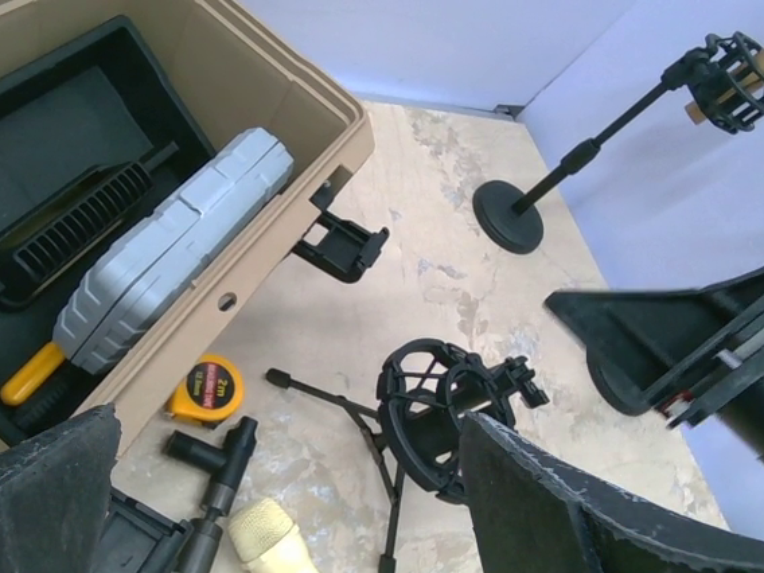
- Estimate how much forward motion is left before the fingertips draw level with the yellow tape measure at [206, 397]. (in centimeters)
- 18.2 cm
- Would the gripper have to move left or right to meet the cream microphone at [271, 545]?
- Left
- Need depth of the cream microphone at [271, 545] from the camera. (in centimeters)
- 40.2 cm
- Estimate how far the yellow tape measure at [206, 397] sits to the left or right of the gripper tips. (in centimeters)
- Left: 8.2 cm
